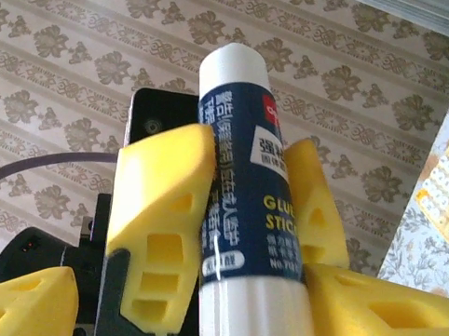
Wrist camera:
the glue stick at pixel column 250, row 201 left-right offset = right: 1.4cm
